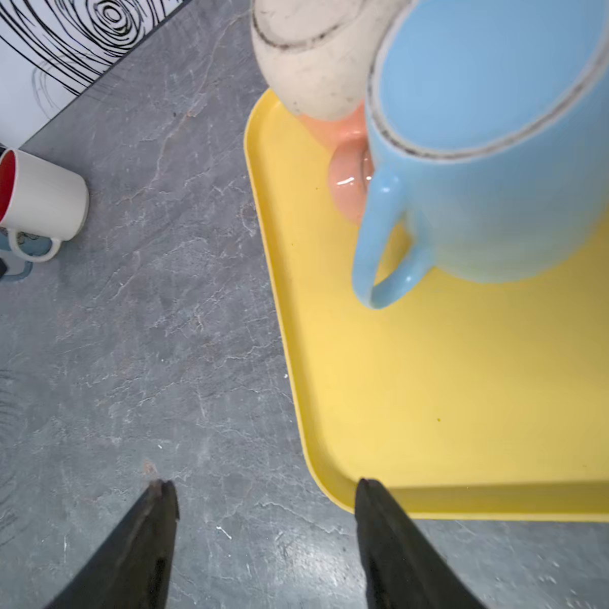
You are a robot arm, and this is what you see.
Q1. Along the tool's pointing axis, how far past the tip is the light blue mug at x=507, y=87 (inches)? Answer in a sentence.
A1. Depth-wise, along the approach, the light blue mug at x=507, y=87 lies in front of the fingers by 1.3 in.

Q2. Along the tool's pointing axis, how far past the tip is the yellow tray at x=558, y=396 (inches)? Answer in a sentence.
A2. Depth-wise, along the approach, the yellow tray at x=558, y=396 lies in front of the fingers by 2.0 in.

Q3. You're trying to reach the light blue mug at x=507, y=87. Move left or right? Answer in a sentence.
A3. Relative to the end effector, the light blue mug at x=507, y=87 falls on the right.

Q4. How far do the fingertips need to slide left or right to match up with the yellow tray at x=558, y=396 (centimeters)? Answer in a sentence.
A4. To line the gripper up with the yellow tray at x=558, y=396, it needs to move 12.9 cm to the right.

